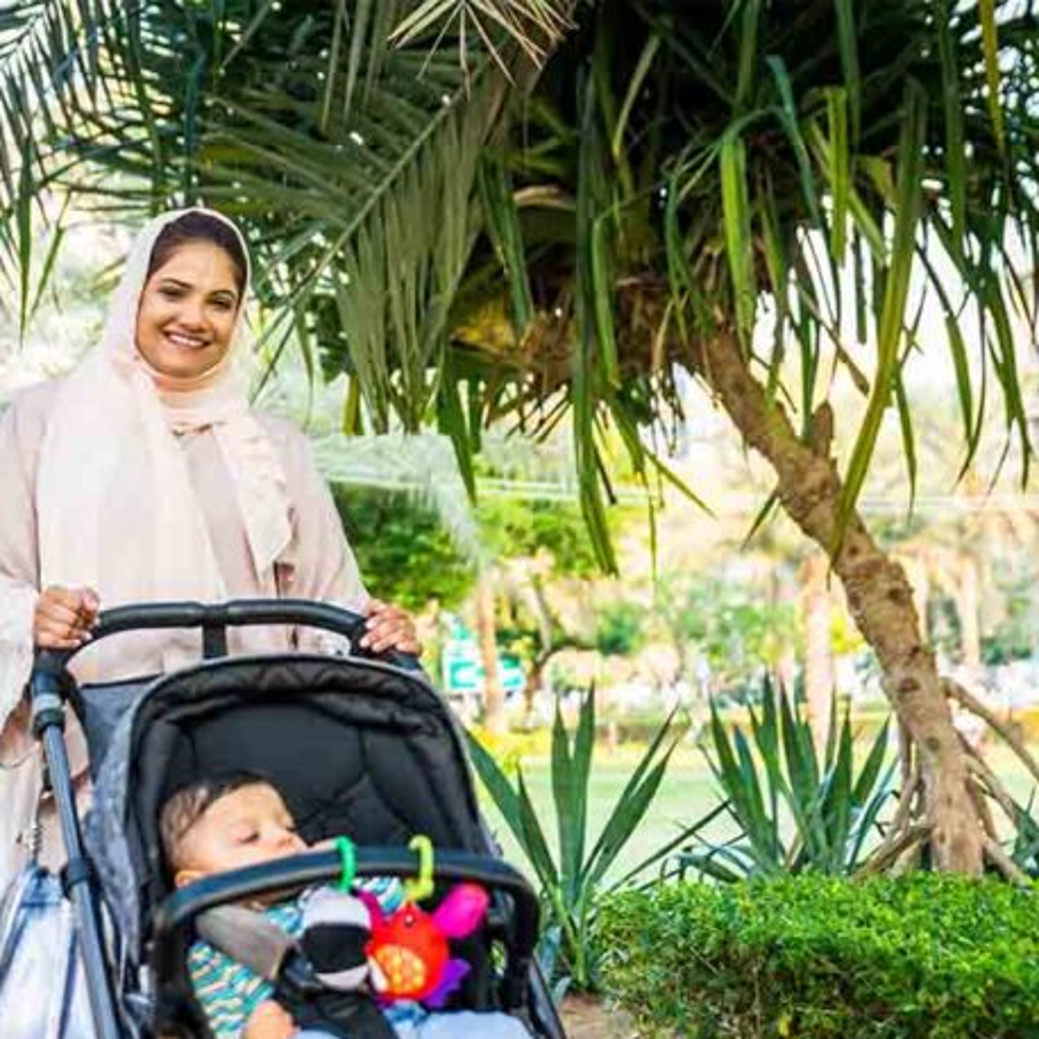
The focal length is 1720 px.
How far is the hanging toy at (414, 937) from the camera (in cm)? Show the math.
Opposite edges: (355, 895), (489, 895)
Physical size ≈ 20.4 cm
Apparent size = 489 − 355 = 134 px
Depth = focal length × physical size / apparent size = 1720 × 20.4 / 134 = 261.9 cm
